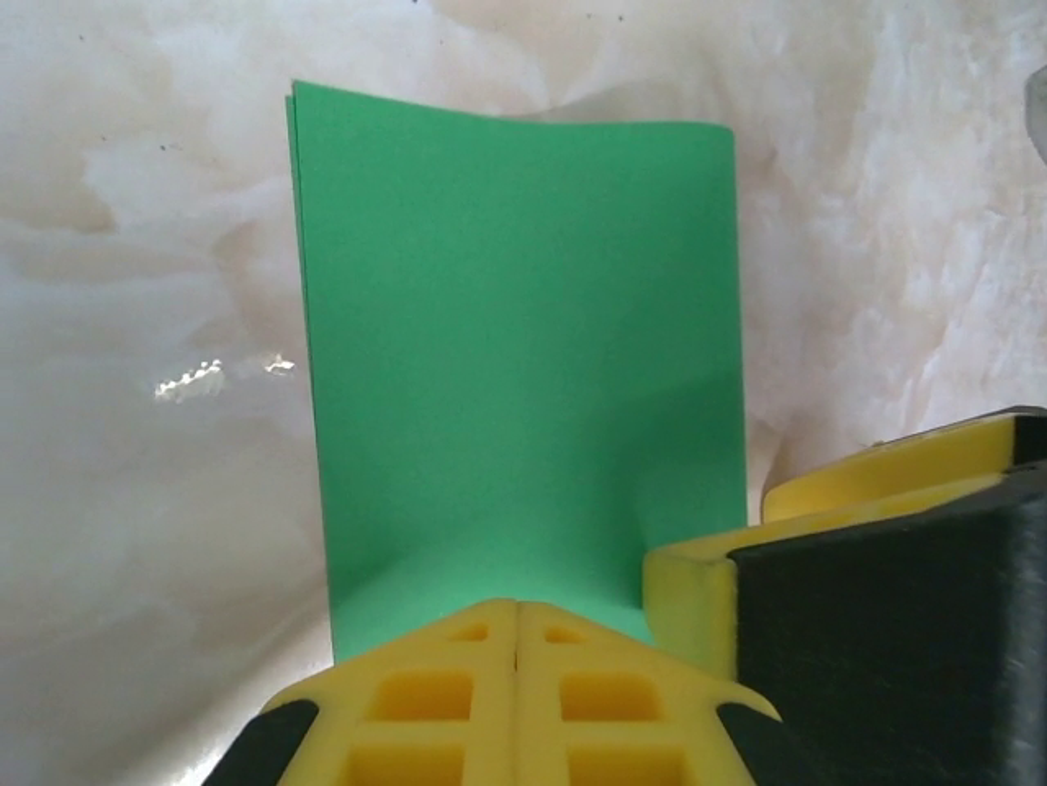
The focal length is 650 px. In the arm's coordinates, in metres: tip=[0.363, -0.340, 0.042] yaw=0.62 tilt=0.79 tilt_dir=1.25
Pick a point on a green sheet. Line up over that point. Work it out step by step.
Green sheet: at (521, 285)
Where the gripper would land: (434, 593)
Gap right in the picture ≈ 0.017 m
Gap up in the picture ≈ 0.055 m
Picture right, in the arm's axes = (cos(yaw), sin(yaw)) = (cos(0.62), sin(0.62)) = (0.814, 0.581)
Picture up, in the arm's axes = (-sin(yaw), cos(yaw)) = (-0.581, 0.814)
Move = gap right × picture right + gap up × picture up = 0.017 × (0.814, 0.581) + 0.055 × (-0.581, 0.814) = (-0.018, 0.055) m
New position = tip + move = (0.363, -0.340) + (-0.018, 0.055) = (0.345, -0.285) m
Distance to move = √((-0.018)² + 0.055²) = 0.058 m
Lined up already (within 0.02 m)? 0.058 ≥ 0.02, so no
